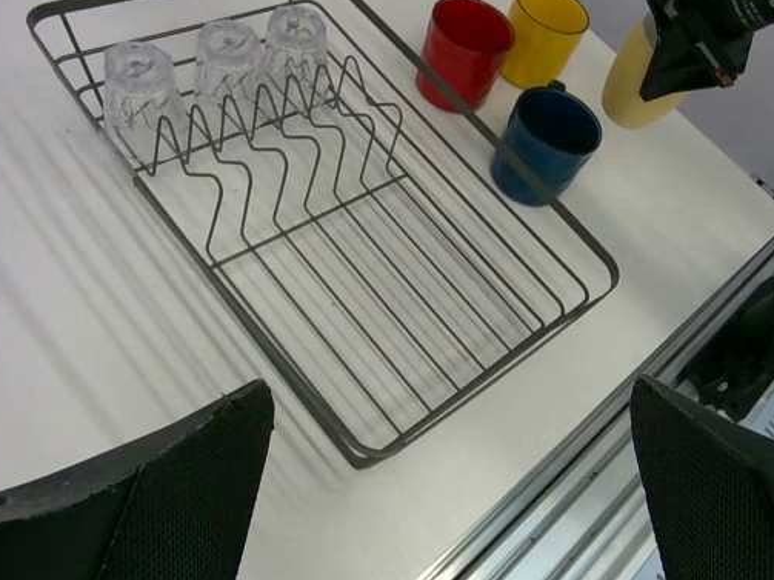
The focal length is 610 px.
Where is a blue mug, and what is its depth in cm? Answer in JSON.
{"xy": [553, 151], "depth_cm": 54.8}
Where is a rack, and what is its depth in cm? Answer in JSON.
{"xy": [350, 231], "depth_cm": 53.8}
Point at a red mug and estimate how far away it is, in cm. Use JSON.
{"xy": [467, 65], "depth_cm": 59.8}
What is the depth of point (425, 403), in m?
0.472
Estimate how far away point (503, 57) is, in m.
0.606
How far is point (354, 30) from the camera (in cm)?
67.4
